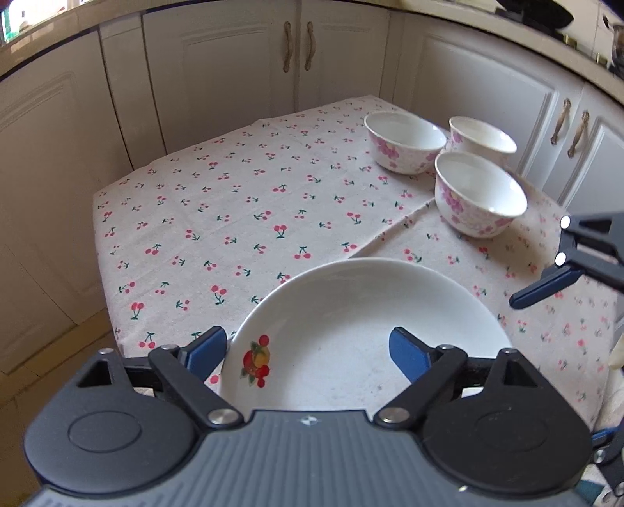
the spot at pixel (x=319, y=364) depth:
0.162 m
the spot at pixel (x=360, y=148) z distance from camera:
0.385 m
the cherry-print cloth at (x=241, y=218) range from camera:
0.284 m
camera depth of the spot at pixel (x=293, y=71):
0.647 m
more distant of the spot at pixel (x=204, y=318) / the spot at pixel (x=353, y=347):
the spot at pixel (x=204, y=318)
